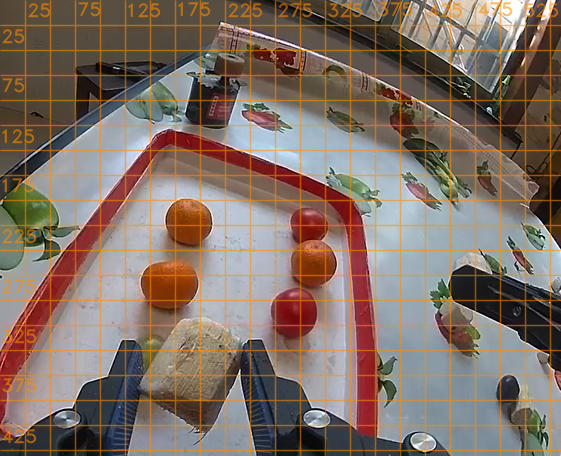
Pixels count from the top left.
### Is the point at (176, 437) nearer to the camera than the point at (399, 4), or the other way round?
The point at (176, 437) sits closer.

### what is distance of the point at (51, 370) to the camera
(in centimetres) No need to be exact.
Close to 16 centimeters.

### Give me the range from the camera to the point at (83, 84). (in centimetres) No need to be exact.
I'd say 109 centimeters.

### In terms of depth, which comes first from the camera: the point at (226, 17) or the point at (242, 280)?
The point at (242, 280) is the nearer one.

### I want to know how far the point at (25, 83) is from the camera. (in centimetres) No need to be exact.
144 centimeters from the camera.

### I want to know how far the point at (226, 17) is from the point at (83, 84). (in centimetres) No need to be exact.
~62 centimeters

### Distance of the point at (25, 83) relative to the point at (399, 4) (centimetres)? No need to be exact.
Estimated: 184 centimeters.

